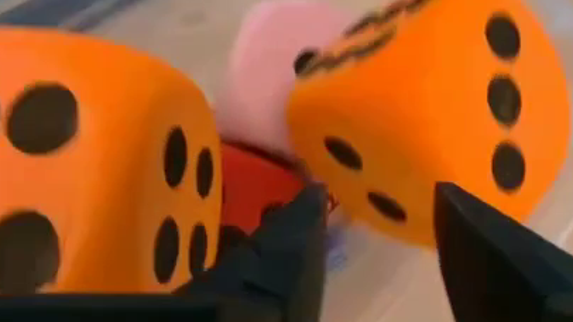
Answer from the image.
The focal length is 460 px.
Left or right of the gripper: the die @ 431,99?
right
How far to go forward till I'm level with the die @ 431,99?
0.034 metres
